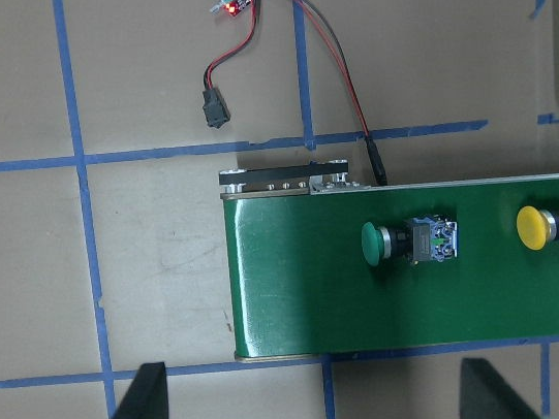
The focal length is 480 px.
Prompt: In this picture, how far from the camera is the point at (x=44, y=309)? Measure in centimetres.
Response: Maybe 51.8 cm.

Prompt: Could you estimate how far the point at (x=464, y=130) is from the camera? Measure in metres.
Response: About 0.498 m.

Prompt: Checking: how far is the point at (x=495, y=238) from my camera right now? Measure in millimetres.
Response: The point at (x=495, y=238) sits about 439 mm away.

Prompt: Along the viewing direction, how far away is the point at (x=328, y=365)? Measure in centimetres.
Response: 53.1 cm, roughly.

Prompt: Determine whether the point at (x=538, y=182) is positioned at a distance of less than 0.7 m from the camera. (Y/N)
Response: Y

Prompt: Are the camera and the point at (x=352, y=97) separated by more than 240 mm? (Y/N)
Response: Y

